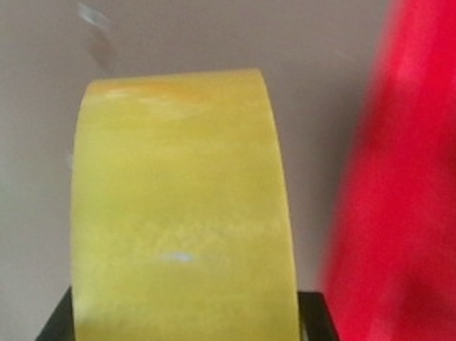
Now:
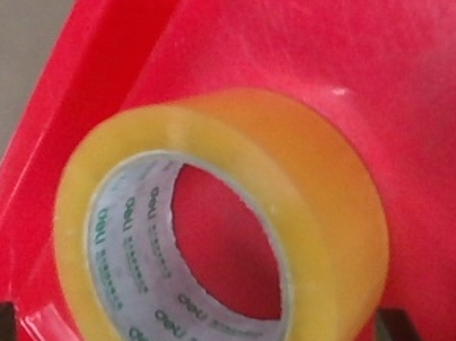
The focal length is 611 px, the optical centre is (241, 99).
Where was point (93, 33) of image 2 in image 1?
[385, 168]
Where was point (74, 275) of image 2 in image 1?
out of view
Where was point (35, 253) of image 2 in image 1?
out of view
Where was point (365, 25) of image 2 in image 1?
out of view
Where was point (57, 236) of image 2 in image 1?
out of view
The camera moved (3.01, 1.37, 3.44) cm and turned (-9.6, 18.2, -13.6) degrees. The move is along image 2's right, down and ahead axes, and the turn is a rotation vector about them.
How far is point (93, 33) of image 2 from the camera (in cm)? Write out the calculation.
Match in image 1: (385, 168)
Lens distortion: small
Without the rotation = (385, 168) rotated by (9.6, -18.2, 13.6) degrees = (182, 73)
Disparity in x = 182 - 93 = 89 px
Pixels from centre = 182 - 241 = -59 px
Depth = (focal length * move right - pixels from centre * move ahead) / disparity = (611 * 3.01 - (-59) * 3.44) / 89 = (1839.11 - (-202.96)) / 89 = 2042.07 / 89 = 22.9 cm
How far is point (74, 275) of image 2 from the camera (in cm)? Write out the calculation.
Match in image 1: out of view, so can't triangulate
Estimated depth ~ 22.5 cm
